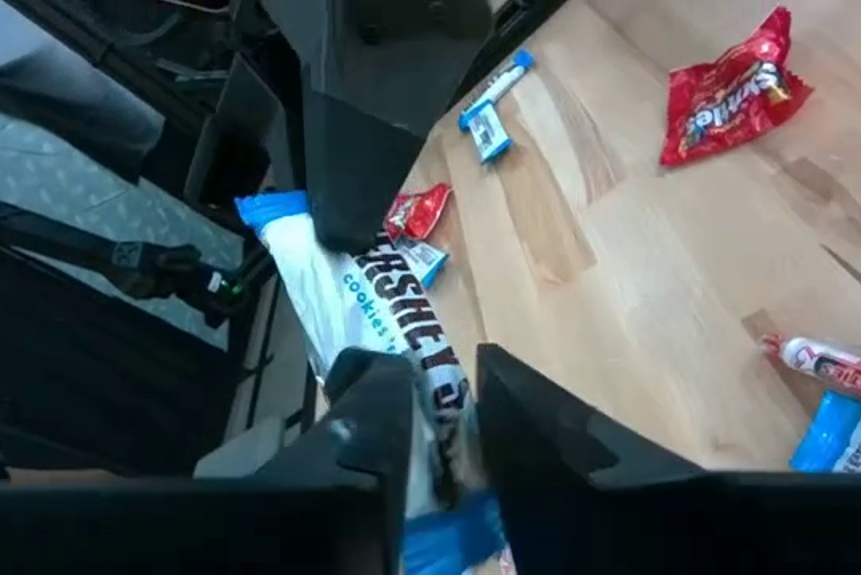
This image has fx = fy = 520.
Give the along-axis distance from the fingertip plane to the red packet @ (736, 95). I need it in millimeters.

205 mm

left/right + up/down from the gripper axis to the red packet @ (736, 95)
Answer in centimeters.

17.0 cm to the right, 5.3 cm up

